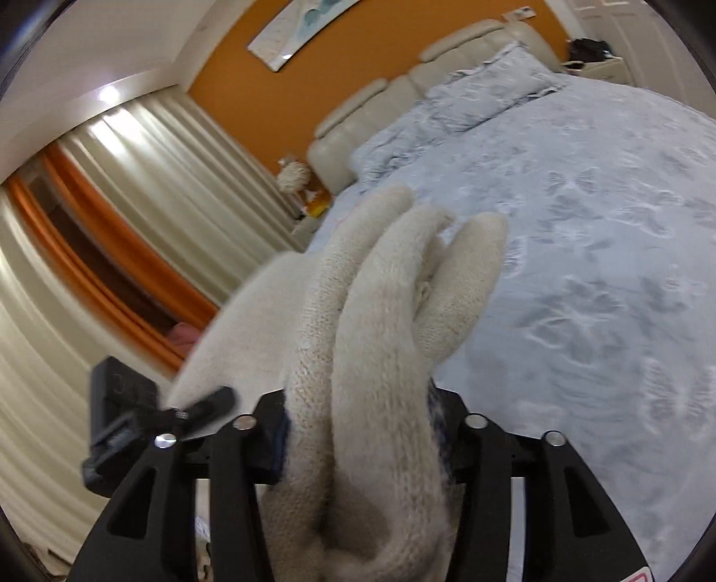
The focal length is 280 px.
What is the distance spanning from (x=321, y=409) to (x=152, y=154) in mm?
2141

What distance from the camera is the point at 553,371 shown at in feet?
0.81

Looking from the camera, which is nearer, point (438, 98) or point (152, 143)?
point (438, 98)

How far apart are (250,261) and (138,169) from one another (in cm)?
106.3

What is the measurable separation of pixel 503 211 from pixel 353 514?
576 mm

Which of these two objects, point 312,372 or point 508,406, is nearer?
point 312,372

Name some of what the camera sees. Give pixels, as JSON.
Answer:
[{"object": "bed", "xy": [604, 223]}]

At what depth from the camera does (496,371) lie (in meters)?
0.30

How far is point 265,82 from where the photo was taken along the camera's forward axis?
1.57 m

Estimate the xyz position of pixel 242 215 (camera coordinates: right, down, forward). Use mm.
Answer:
(-845, -618, 1827)

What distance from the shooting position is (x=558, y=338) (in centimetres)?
26.4

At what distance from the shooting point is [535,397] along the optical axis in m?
0.24

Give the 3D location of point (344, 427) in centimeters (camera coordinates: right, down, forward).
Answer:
(-0.4, 3.9, 7.9)

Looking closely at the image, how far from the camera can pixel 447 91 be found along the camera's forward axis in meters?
1.05

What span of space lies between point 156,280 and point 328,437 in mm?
1634

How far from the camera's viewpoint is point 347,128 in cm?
154.9

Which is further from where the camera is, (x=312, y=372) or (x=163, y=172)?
(x=163, y=172)

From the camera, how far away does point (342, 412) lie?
0.08m
